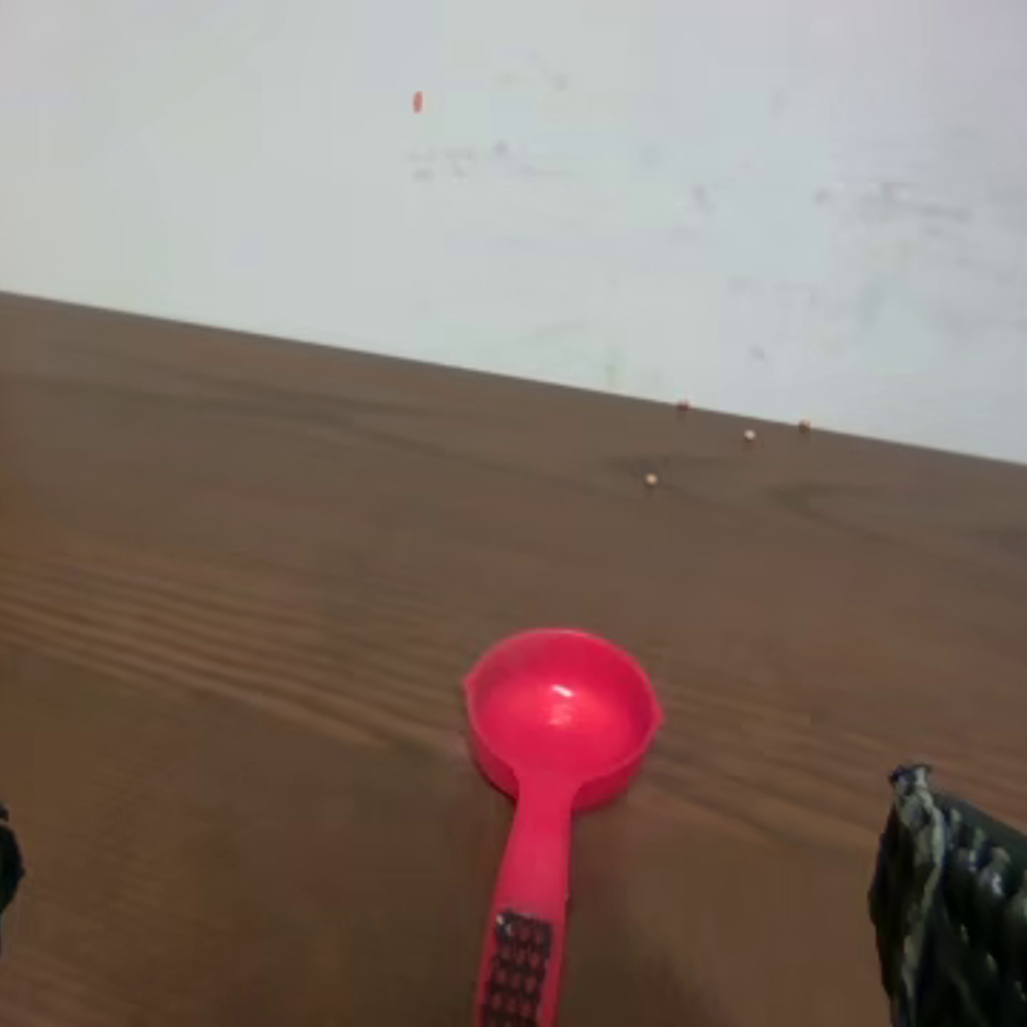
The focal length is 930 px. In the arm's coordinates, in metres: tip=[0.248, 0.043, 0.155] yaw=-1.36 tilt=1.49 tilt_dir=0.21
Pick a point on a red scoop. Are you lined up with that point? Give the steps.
Red scoop: pixel (563, 711)
Spot straight below the gripper: below the picture
Offset right in the picture ~ 0.048 m
Offset up in the picture ~ 0.175 m
Picture right, in the arm's axes = (cos(yaw), sin(yaw)) = (cos(-1.36), sin(-1.36)) = (0.209, -0.978)
Picture up, in the arm's axes = (-sin(yaw), cos(yaw)) = (0.978, 0.209)
Move = offset right * picture right + offset up * picture up = 0.048 * (0.209, -0.978) + 0.175 * (0.978, 0.209) = (0.181, -0.010) m
New position = tip + move = (0.248, 0.043) + (0.181, -0.010) = (0.429, 0.033) m
Length of the move = sqrt(0.181**2 + (-0.010)**2) = 0.181 m
Lined up (within 0.02 m)? 0.181 >= 0.02, so no
